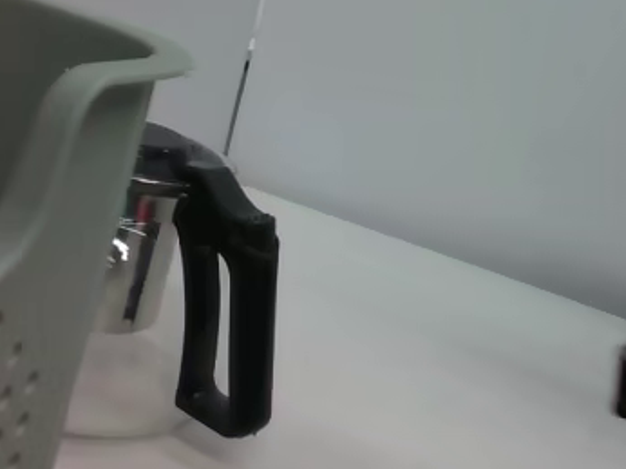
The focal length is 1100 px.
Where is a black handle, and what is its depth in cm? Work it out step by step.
Pixel: (218, 218)
Opposite edges: (226, 167), (226, 435)
Size in the image = 435 - 167 = 268 px
Physical size ≈ 11.0 cm
Depth = focal length × physical size / size in the image = 1100 × 11.0 / 268 = 45.1 cm
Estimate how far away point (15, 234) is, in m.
0.21
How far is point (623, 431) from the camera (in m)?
0.62
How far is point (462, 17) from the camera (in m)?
0.85
